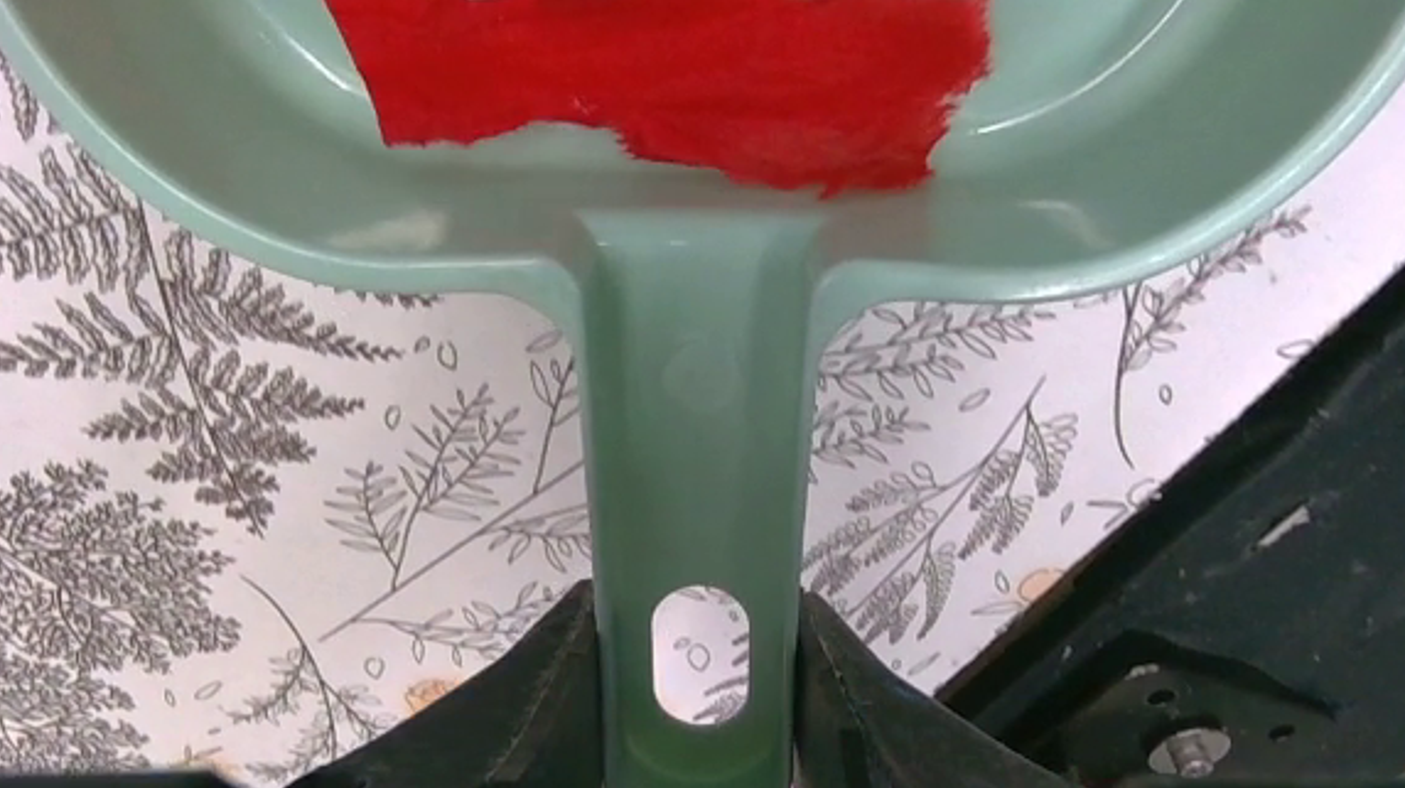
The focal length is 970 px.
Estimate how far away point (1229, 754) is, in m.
0.242
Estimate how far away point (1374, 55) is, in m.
0.093
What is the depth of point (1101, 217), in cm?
10.6
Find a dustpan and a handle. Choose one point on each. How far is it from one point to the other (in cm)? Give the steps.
Dustpan: pixel (1197, 42), depth ~ 11.1 cm
Handle: pixel (693, 335), depth ~ 10.8 cm
Difference in the image plane ~ 6.8 cm
Depth difference = 11.1 - 10.8 = 0.3 cm
Straight-line distance = sqrt(difference in the image plane**2 + depth difference**2) = sqrt(6.8**2 + 0.3**2) = 6.8 cm
